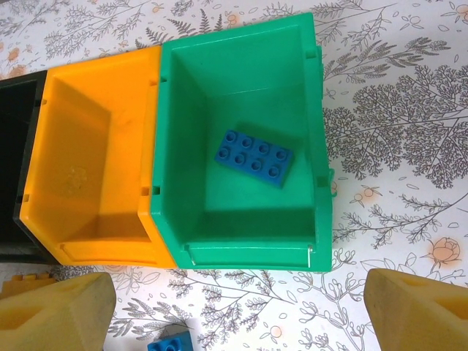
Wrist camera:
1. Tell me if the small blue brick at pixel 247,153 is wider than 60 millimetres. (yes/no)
No.
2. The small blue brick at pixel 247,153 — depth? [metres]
0.248 metres.
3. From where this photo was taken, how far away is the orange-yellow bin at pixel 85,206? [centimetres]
28.4 centimetres.
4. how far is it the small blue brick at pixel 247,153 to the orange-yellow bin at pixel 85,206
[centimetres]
17.2 centimetres.
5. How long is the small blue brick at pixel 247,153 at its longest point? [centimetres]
6.4 centimetres.
